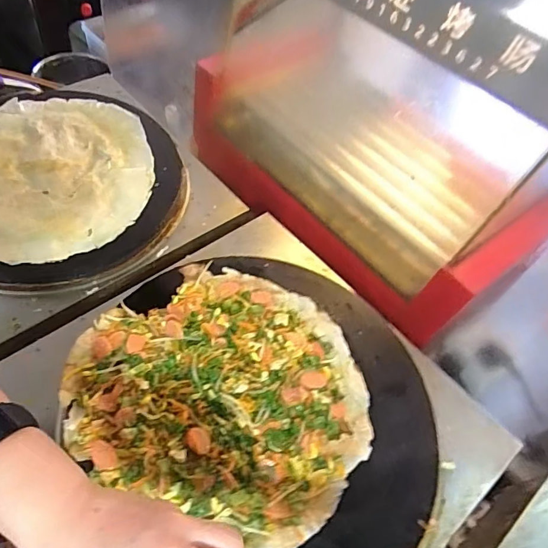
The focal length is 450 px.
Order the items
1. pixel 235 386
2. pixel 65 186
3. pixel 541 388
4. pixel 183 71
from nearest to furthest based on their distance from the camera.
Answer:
pixel 235 386
pixel 65 186
pixel 541 388
pixel 183 71

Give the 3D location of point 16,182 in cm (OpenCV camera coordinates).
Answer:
(-36.6, -12.9, 59.2)

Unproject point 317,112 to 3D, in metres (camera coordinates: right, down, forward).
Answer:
(0.078, -0.317, 0.892)

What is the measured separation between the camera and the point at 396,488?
0.473 meters

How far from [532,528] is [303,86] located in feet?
2.484

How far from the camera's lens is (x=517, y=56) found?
0.458m

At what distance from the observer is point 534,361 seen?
0.759 metres

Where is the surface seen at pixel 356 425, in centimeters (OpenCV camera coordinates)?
(8.3, 16.1, 49.5)

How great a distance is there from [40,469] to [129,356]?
213 millimetres

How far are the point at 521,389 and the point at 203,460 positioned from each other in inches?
20.08

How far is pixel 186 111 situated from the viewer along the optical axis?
0.856 metres

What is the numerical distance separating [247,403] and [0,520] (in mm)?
260

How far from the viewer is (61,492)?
0.268m

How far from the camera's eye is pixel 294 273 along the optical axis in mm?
595

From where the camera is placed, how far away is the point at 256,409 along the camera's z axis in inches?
18.80

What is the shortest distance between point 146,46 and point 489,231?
1391 mm

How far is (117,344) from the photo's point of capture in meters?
0.492

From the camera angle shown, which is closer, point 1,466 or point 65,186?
point 1,466

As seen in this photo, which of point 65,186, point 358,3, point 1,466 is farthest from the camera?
point 65,186

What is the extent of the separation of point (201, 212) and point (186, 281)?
0.572 ft

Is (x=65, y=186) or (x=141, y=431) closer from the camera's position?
(x=141, y=431)

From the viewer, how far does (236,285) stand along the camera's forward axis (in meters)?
0.568

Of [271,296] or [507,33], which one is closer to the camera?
[507,33]
